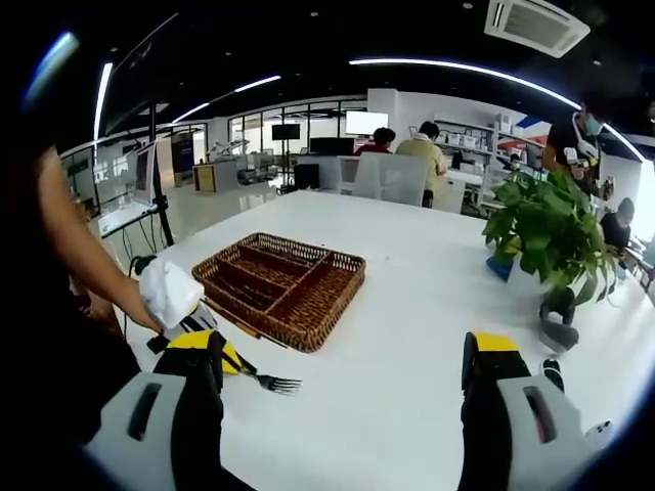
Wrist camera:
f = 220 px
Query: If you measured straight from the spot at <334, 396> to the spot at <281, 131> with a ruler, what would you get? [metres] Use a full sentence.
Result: In the real scene, the spot at <334, 396> and the spot at <281, 131> are separated by 4.705 metres, point to point.
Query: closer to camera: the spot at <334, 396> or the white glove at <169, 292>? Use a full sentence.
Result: Checking the spot at <334, 396> against the white glove at <169, 292>, the one with less depth is the white glove at <169, 292>.
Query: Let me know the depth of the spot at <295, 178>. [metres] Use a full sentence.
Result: Looking through the camera, the spot at <295, 178> is about 4.703 metres away.
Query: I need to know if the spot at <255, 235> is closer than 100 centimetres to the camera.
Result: yes
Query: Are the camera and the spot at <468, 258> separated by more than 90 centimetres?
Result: no
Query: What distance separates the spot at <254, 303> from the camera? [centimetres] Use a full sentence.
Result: From the viewpoint of this photo, the spot at <254, 303> is 41.6 centimetres away.
